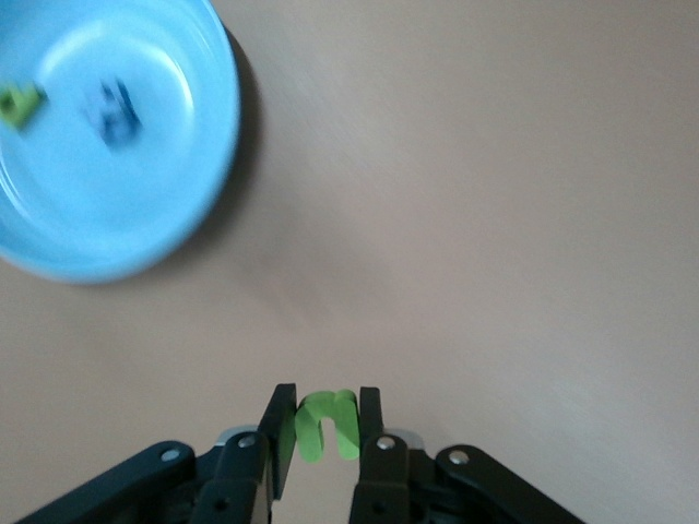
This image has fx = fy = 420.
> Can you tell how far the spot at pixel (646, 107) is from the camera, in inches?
9.1in
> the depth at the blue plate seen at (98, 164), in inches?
10.5in
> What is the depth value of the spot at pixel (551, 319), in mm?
239mm
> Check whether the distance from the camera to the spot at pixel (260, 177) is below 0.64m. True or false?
true
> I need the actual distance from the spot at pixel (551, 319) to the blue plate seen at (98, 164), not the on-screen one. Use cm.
29.0cm
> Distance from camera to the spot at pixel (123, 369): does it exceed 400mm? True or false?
false
